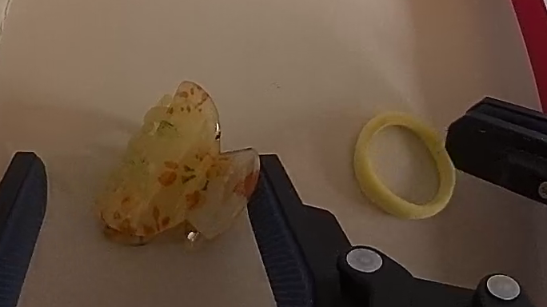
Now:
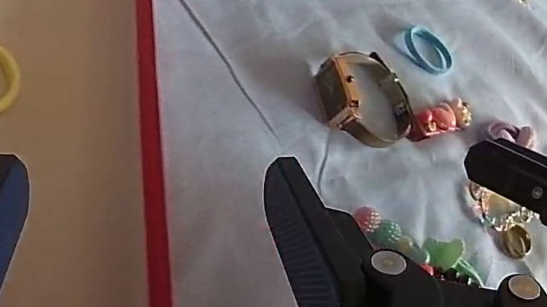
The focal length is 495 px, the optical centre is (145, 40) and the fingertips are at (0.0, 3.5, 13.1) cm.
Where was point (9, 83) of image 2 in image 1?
[439, 171]
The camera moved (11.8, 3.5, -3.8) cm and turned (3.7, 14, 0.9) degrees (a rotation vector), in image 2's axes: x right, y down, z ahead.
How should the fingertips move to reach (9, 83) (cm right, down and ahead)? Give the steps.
In image 1: (439, 171)
Lens distortion: too large to triangulate
Depth ≈ 19.4 cm
Right of the camera ≈ -5.5 cm
Down from the camera ≈ 1.7 cm
Offset = (right, down, depth) - fingertips = (-5.5, 1.7, 19.4) - (0.0, 3.5, 13.1) = (-5.5, -1.8, 6.3) cm
Between the fingers? no
